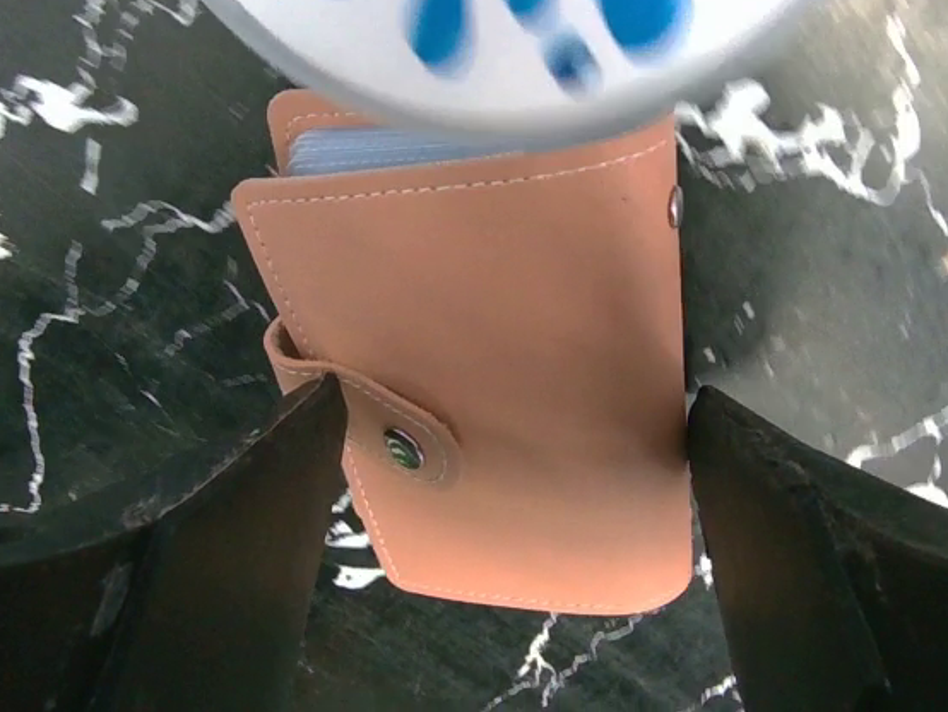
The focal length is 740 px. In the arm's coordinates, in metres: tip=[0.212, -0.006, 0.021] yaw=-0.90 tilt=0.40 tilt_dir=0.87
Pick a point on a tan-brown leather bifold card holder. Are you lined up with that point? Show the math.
Tan-brown leather bifold card holder: at (469, 276)
Spot straight below the gripper: (512, 398)
Error right in the image ~ -0.007 m
Error up in the image ~ 0.032 m
Image right, in the arm's axes = (cos(yaw), sin(yaw)) = (cos(-0.90), sin(-0.90)) = (0.622, -0.783)
Image up, in the arm's axes = (-sin(yaw), cos(yaw)) = (0.783, 0.622)
Move = error right * image right + error up * image up = -0.007 * (0.622, -0.783) + 0.032 * (0.783, 0.622) = (0.021, 0.025) m
New position = tip + move = (0.212, -0.006) + (0.021, 0.025) = (0.233, 0.019) m
Distance to move = sqrt(0.021**2 + 0.025**2) = 0.033 m
Lined up (within 0.02 m)? 0.033 >= 0.02, so no
